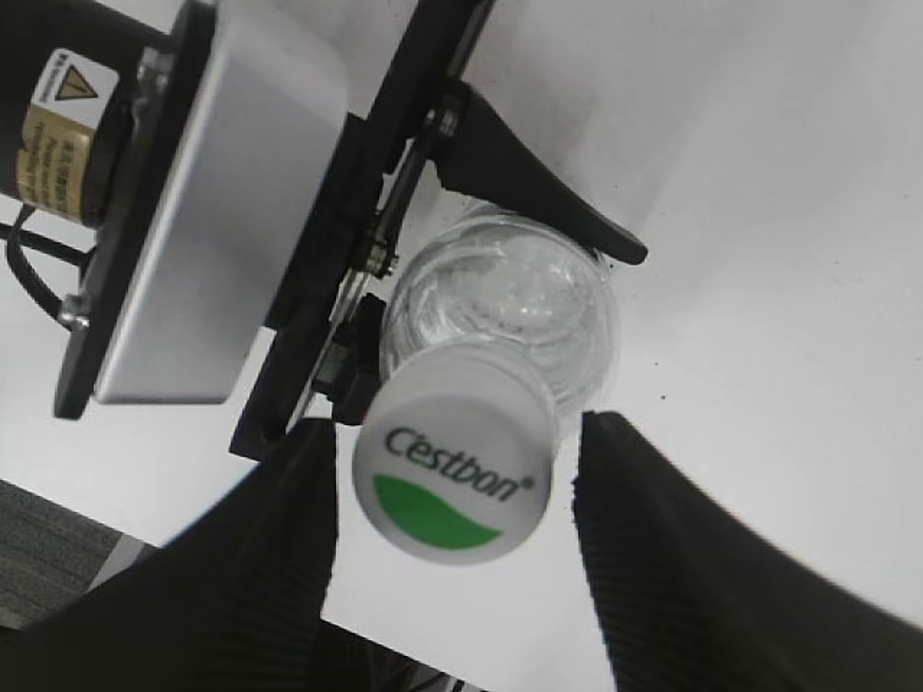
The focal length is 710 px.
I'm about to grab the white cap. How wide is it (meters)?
0.030 metres

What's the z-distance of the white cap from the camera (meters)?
0.108 metres

